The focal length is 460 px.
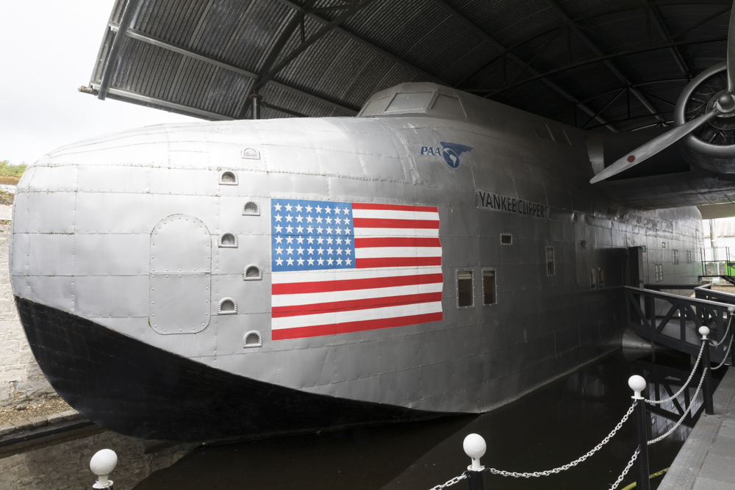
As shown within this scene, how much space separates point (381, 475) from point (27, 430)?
6074 mm

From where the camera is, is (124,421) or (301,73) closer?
(124,421)

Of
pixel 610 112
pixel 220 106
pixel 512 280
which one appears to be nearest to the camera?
pixel 512 280

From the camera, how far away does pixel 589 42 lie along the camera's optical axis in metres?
13.2

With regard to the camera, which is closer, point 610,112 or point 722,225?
point 610,112

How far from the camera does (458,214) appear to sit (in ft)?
23.4

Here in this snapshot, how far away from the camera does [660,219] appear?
15719mm

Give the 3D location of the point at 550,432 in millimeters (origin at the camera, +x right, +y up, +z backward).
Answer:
(2671, -2741, -6785)

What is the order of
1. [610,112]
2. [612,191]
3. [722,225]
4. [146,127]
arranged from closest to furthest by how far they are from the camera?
[146,127]
[612,191]
[610,112]
[722,225]

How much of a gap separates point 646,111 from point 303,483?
21.4 m

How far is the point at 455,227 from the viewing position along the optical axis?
7074mm

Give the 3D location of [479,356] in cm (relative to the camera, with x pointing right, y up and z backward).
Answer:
(174, -173, -719)

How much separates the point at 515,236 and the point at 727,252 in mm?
44333

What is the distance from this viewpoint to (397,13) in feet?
38.7

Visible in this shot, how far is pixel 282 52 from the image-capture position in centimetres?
1262

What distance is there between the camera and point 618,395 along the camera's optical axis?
28.1ft

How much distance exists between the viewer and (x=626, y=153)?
10.9 m

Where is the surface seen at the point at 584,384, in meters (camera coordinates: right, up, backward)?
(4.29, -2.76, -9.17)

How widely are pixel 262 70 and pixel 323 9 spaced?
2.99m

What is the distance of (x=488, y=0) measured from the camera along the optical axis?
37.8 feet

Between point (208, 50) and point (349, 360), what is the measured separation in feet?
31.0

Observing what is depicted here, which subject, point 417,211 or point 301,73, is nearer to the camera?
point 417,211

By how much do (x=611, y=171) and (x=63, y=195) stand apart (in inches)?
344
